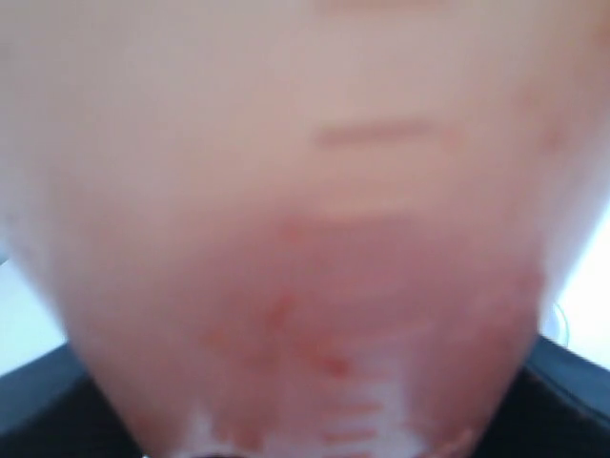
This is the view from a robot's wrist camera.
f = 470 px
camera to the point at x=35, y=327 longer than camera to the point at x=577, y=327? Yes
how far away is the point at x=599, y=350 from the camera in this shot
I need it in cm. Looks like 26.4 centimeters.
